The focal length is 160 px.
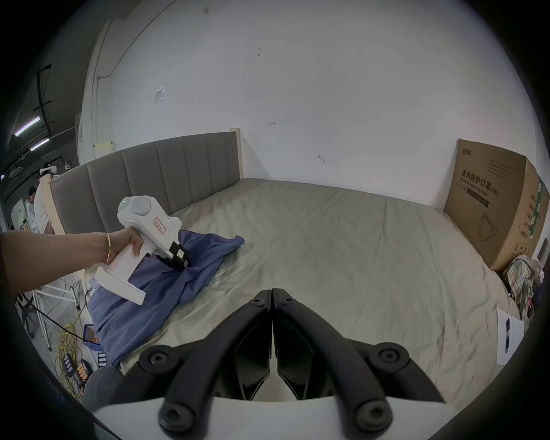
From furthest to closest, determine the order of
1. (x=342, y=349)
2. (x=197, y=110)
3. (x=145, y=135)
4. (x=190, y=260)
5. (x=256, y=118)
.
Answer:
(x=145, y=135) → (x=197, y=110) → (x=256, y=118) → (x=190, y=260) → (x=342, y=349)

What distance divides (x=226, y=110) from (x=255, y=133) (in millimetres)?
327

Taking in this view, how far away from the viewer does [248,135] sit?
3.476ft

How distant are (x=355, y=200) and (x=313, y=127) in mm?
511

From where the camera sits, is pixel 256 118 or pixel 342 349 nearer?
pixel 342 349

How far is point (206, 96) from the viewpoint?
3.342 feet

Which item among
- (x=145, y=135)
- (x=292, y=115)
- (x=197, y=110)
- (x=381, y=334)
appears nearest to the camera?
(x=381, y=334)

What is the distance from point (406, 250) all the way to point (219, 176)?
1.020 m

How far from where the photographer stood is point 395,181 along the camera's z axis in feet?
2.627

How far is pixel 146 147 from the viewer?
0.499 meters

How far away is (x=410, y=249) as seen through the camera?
0.409 meters

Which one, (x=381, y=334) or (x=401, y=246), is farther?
(x=401, y=246)

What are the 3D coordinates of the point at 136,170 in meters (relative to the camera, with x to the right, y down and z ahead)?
(-0.560, -0.200, 0.479)

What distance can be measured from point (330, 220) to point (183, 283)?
1.705 feet

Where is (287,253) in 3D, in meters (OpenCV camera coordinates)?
(0.034, 0.090, 0.436)

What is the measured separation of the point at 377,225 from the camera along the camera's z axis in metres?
0.549

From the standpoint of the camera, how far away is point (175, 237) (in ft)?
0.989

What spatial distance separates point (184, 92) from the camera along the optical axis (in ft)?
3.494

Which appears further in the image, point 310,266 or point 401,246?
point 401,246

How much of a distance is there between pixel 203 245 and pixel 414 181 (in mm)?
1148

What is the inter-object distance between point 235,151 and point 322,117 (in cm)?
62.2

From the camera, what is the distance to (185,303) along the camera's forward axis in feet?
0.944

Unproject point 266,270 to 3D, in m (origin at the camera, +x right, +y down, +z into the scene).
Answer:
(-0.022, 0.122, 0.381)
